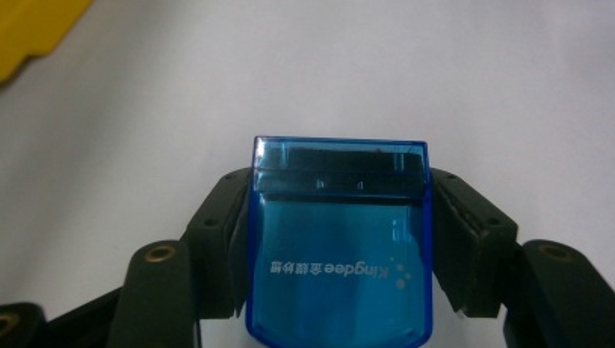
Give the 3D distance separating the surface at (x=151, y=251) and the surface at (x=263, y=159). Measure in mm.
Answer: It comes to 35 millimeters.
What's the 3D distance the surface at (x=313, y=85) to the surface at (x=395, y=41) in mm?
Answer: About 58 millimeters apart.
Find how much deeper the surface at (x=395, y=41) is than the surface at (x=151, y=251) in this image. Measure in mm.
Answer: by 119 millimeters
Check which of the surface at (x=145, y=194) and the surface at (x=313, y=85) is farther from the camera.
Answer: The more distant is the surface at (x=313, y=85).
Find the depth of the surface at (x=591, y=103). Measure in mm.
Answer: I'd say 174 millimeters.
What depth does the camera see the surface at (x=454, y=17) at in mm?
Answer: Roughly 196 millimeters.
